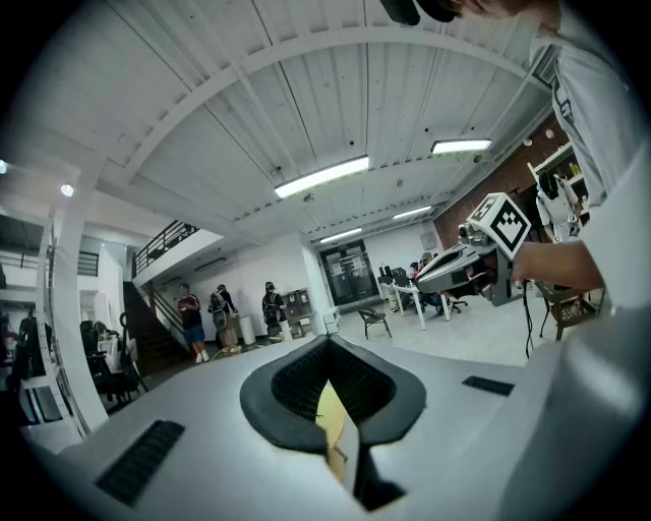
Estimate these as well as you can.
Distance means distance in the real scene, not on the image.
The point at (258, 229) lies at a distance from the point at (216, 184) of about 1.65 metres.
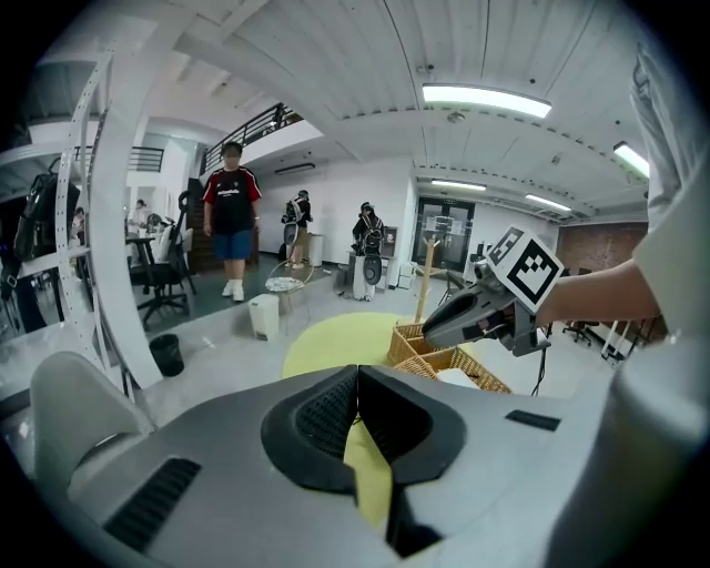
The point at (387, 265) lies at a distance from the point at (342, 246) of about 1.20 metres.
